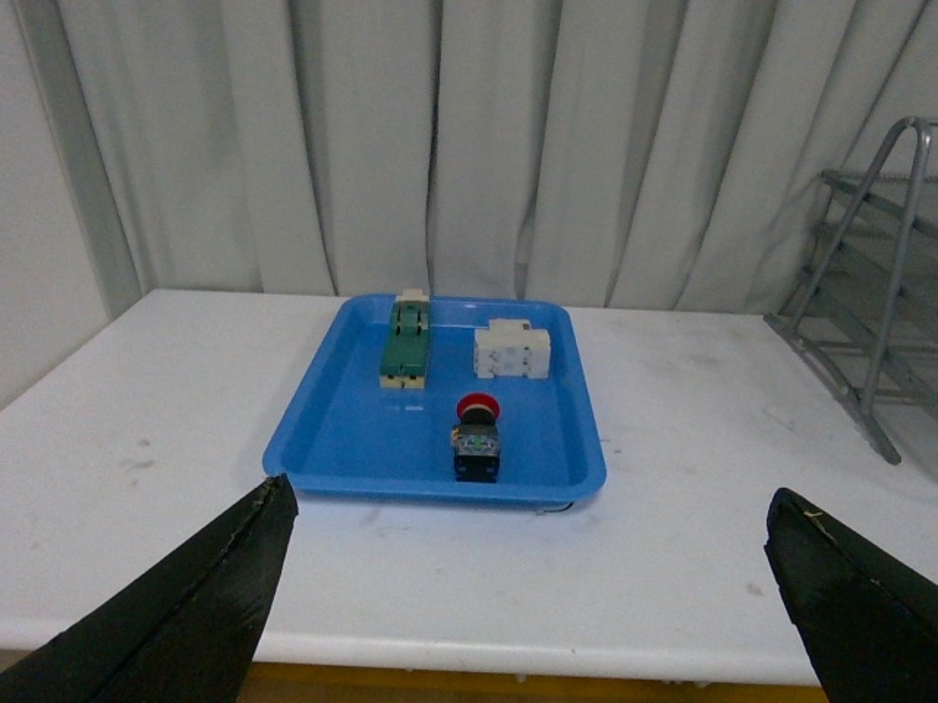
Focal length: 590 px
What's the sideways correction so the jaws line up with the tray seen at column 352, row 438 (cm)? No need to be exact.
Answer: left by 11
Forward gap along the approach axis between gripper tips and the tray seen at column 352, row 438 (cm)? No need to be exact. Number only.
Answer: 33
how far ahead of the gripper tips is the button seen at column 477, row 435 along its axis
In cm, please. No need to be exact. Number only.
Answer: 30
